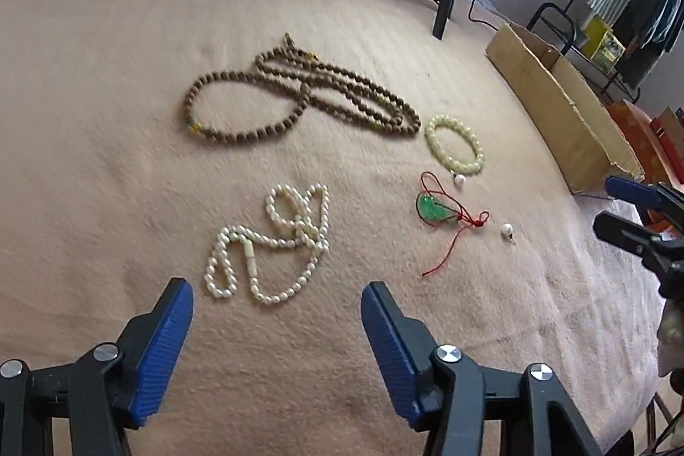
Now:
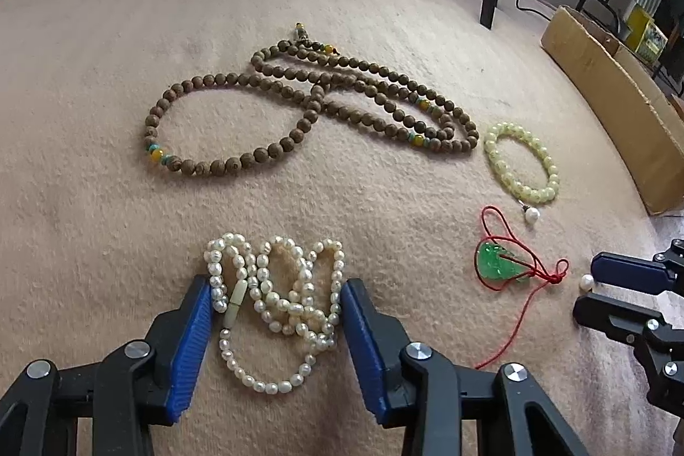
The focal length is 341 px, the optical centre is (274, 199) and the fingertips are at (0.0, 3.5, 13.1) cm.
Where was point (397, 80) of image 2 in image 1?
[362, 81]
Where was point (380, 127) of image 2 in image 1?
[349, 115]
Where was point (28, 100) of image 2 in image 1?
[69, 82]
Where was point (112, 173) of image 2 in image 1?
[160, 139]
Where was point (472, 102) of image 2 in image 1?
[418, 100]
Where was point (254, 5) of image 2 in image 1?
[250, 15]
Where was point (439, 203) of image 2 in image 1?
[390, 167]
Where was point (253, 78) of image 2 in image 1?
[257, 75]
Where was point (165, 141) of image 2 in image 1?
[199, 116]
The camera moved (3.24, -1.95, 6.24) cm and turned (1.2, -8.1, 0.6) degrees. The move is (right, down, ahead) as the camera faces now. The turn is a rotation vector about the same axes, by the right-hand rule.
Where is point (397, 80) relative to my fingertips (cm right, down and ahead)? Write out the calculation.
Same point in image 1: (362, 81)
Lens distortion: too large to triangulate
Depth ~ 18.8 cm
Right of the camera ~ 7.5 cm
Down from the camera ~ -7.2 cm
From the fingertips = (right, down, depth) - fingertips = (7.5, -7.2, 18.8) - (0.0, 3.5, 13.1) = (7.5, -10.7, 5.7) cm
Between the fingers? no
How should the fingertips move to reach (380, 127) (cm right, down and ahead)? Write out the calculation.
Same point in image 1: (349, 115)
Lens distortion: small
Without the rotation = (349, 115) rotated by (-1.2, 8.1, -0.6) degrees = (400, 118)
Parallax in x = 400 - 380 = 20 px
Pixels from centre = 400 - 274 = 126 px
Depth = (focal length * move right - pixels from centre * move ahead) / parallax = (341 * 3.24 - 126 * 6.24) / 20 = (1104.84 - 786.24) / 20 = 318.6 / 20 = 15.9 cm
Right of the camera ~ 5.2 cm
Down from the camera ~ -3.5 cm
From the fingertips = (right, down, depth) - fingertips = (5.2, -3.5, 15.9) - (0.0, 3.5, 13.1) = (5.2, -7.0, 2.8) cm
Between the fingers? no
